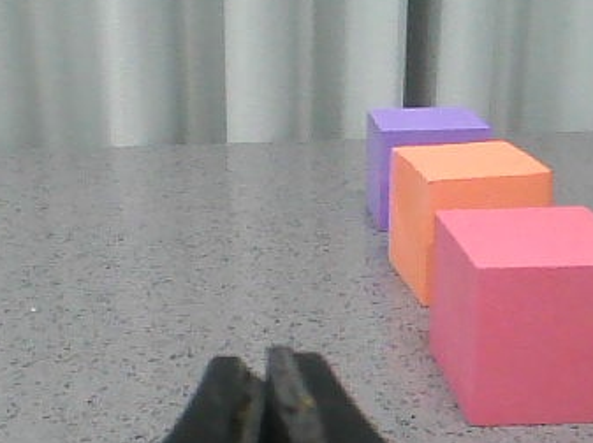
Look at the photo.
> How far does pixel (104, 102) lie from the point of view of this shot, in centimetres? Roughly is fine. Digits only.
70
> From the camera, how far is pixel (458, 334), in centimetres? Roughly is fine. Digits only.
32
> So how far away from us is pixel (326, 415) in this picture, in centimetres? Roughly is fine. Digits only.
10
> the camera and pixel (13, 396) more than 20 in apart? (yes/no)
no
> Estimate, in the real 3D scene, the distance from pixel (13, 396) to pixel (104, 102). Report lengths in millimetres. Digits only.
415
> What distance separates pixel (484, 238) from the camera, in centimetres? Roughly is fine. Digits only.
31
